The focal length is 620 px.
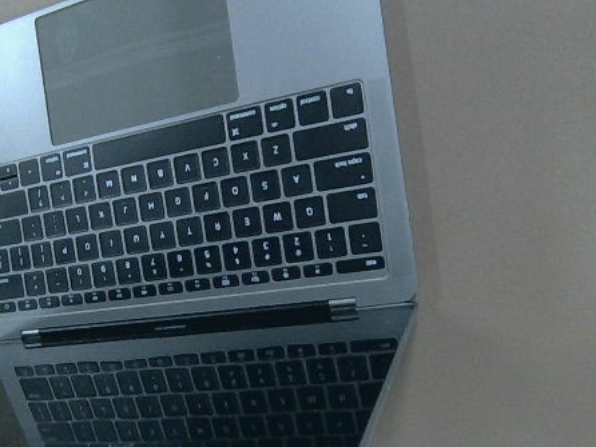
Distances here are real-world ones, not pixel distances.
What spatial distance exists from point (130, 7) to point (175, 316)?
7.66 inches

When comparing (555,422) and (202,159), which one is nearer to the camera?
(555,422)

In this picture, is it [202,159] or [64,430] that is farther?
[202,159]

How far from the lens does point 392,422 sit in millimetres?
347

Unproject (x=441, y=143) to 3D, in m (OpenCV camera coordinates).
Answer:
(0.075, -0.042, 0.334)

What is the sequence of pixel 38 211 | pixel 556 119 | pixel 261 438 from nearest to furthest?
pixel 261 438 → pixel 556 119 → pixel 38 211

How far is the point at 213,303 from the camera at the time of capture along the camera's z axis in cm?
36.9

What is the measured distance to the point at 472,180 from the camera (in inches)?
13.00

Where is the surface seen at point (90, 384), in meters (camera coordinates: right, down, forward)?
(-0.103, 0.080, 0.296)

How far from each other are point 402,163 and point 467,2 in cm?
8.6

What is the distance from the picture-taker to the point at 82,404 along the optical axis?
0.884 feet

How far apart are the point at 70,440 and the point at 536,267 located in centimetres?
23.6

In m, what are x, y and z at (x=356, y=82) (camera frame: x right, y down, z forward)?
(0.031, -0.076, 0.342)

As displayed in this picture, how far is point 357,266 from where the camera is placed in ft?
1.122

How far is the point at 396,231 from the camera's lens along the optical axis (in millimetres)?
336

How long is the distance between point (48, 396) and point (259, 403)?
119mm

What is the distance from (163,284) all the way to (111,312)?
1.75 inches

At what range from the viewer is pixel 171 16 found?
1.230ft

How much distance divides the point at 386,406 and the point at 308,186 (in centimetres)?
13.2

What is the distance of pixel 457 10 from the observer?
0.330 meters

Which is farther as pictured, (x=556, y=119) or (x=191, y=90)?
(x=191, y=90)

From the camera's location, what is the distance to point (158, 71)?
37.8 cm

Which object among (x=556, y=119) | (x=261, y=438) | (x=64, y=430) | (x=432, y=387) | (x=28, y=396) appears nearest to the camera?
(x=261, y=438)
